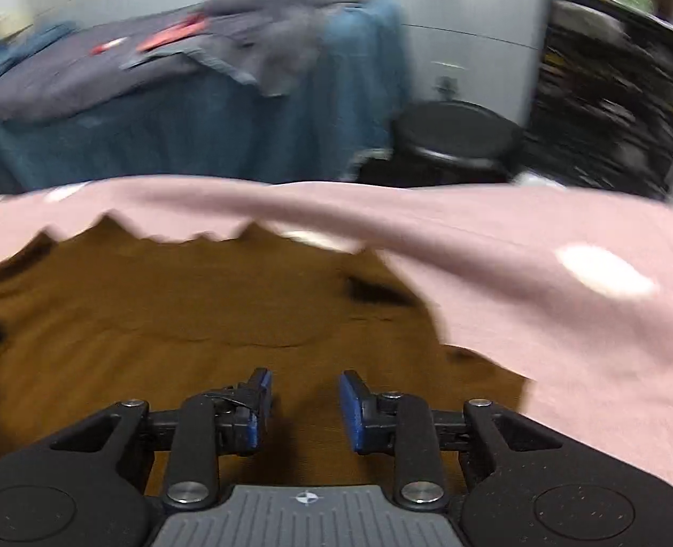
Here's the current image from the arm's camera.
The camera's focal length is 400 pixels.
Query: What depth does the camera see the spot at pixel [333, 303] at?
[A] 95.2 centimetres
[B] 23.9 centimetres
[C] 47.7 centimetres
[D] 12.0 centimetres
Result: B
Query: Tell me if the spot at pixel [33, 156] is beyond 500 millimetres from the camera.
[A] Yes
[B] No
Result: A
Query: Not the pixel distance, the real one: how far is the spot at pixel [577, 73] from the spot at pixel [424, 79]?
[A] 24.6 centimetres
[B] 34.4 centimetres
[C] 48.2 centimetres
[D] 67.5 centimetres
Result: D
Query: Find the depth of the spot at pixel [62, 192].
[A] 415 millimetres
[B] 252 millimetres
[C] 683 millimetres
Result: A
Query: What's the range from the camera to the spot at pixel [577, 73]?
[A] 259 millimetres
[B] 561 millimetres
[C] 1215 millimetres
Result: B
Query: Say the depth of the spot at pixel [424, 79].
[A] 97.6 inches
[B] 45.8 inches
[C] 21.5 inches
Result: B
